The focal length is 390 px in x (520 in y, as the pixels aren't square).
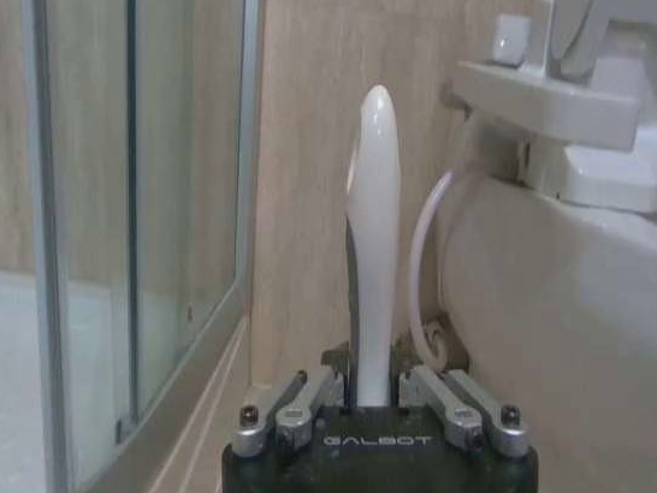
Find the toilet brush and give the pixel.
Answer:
(373, 248)

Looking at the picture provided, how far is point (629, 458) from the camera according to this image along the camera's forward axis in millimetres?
314

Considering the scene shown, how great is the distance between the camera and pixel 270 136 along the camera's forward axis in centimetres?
81.3

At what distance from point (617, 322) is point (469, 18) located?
580 millimetres

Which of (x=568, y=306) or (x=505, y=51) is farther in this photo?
(x=505, y=51)

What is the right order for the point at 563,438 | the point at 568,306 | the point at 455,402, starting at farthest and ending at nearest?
the point at 563,438 > the point at 568,306 > the point at 455,402

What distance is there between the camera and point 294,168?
0.815 m

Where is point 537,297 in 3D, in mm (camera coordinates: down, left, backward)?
(40, -219, -398)

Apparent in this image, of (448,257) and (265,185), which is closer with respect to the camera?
(448,257)

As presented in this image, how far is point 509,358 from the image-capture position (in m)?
0.461

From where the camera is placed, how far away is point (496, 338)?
48.8cm

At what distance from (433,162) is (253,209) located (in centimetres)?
37.8

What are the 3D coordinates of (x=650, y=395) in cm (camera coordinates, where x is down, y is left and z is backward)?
(8.4, -24.3, -28.1)

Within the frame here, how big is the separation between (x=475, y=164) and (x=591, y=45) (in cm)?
17.3

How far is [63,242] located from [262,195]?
0.489m

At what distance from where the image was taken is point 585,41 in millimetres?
392

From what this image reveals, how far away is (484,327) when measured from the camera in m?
0.514

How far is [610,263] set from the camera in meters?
0.304
